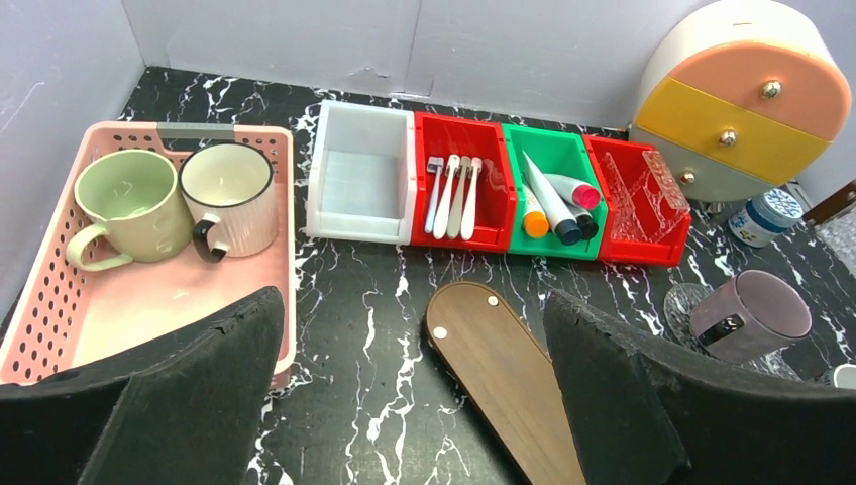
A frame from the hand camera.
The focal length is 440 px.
(1) How far off is the mug at (x=126, y=186) from whoever took this picture in cm? A rough figure will do. Tell me briefly.
Solution: Roughly 44 cm.
(2) Say whether the arm needs to shift left or right to align with the tray at (x=87, y=313). Tell me briefly.
Solution: Looks like left.
(3) How much left-right adjustment before the fingers are lined up with the mug at (x=126, y=186) in cm? A rough figure will do. Tell me briefly.
Solution: 30 cm to the left.
(4) What's the camera depth reading for the tray at (x=87, y=313) in cm? A rough figure will do. Tell me briefly.
Solution: That's 42 cm.
